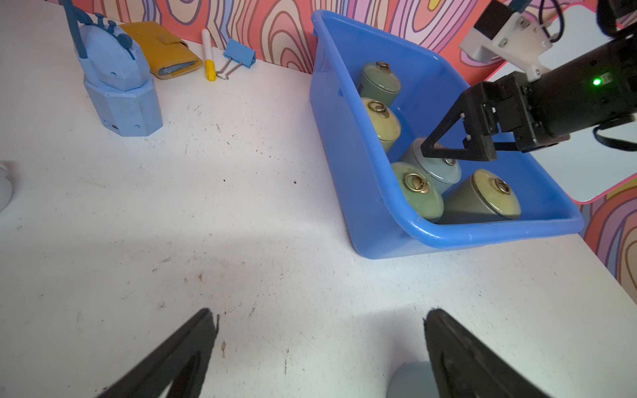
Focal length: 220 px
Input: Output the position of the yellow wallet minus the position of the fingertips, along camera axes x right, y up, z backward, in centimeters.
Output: (-22.3, 24.0, -23.8)
